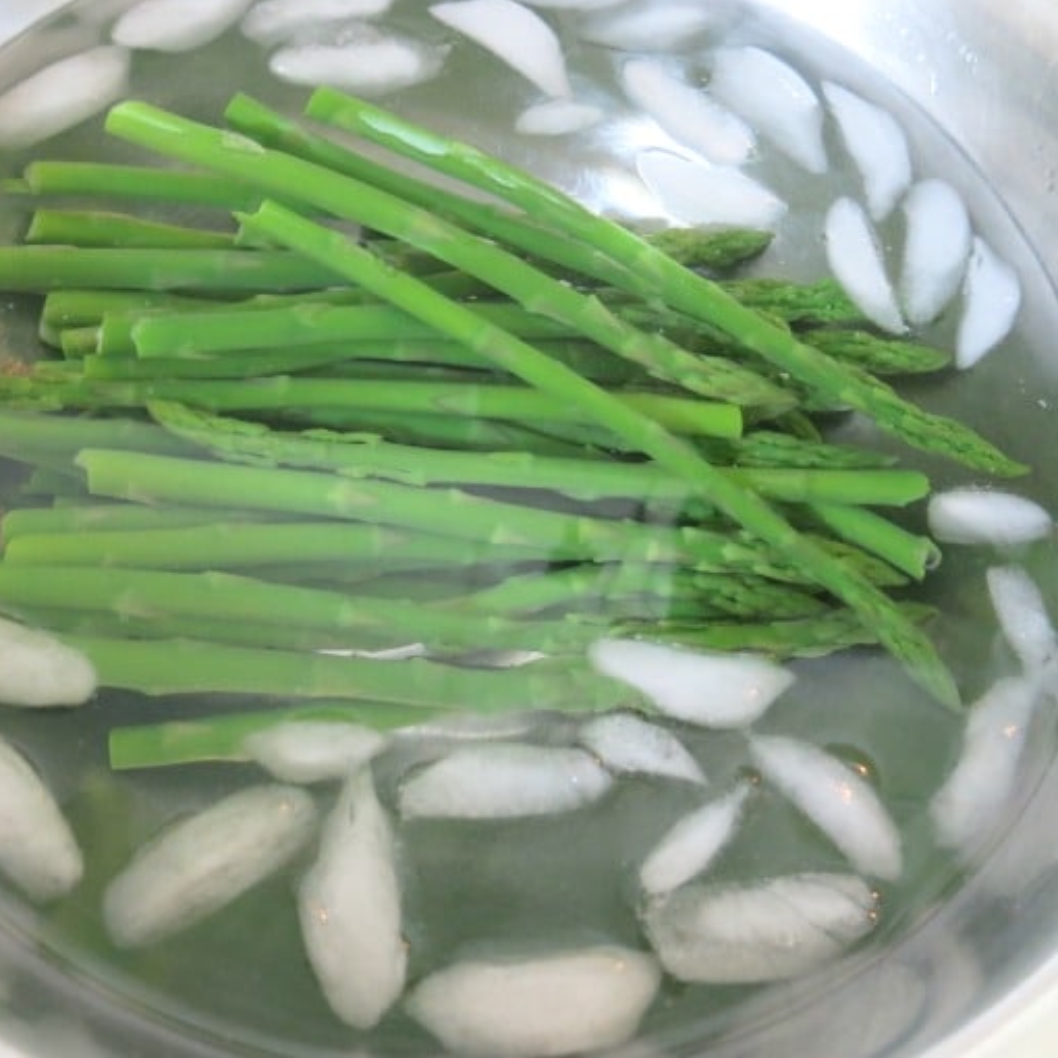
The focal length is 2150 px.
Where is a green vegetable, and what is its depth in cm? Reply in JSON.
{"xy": [662, 283], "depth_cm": 48.4}
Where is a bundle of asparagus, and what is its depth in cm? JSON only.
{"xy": [430, 432], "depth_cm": 48.2}
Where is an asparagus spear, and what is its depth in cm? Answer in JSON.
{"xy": [328, 397], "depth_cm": 48.0}
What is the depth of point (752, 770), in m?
0.484
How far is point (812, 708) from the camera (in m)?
0.492
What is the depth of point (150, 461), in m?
0.476
